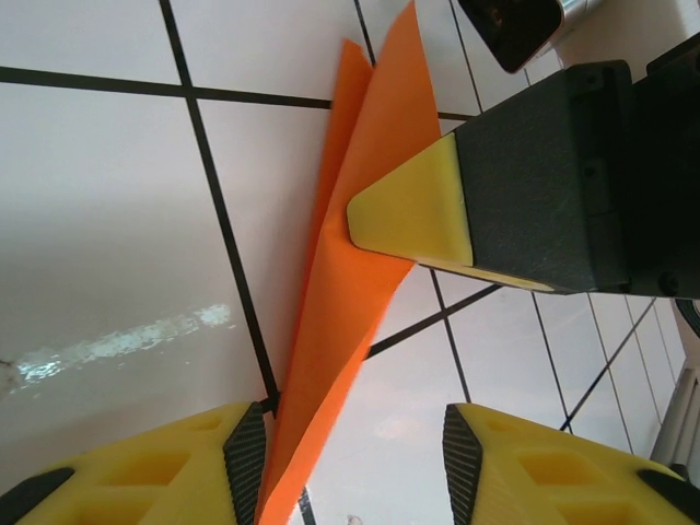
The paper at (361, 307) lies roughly four centimetres from the fingertips.
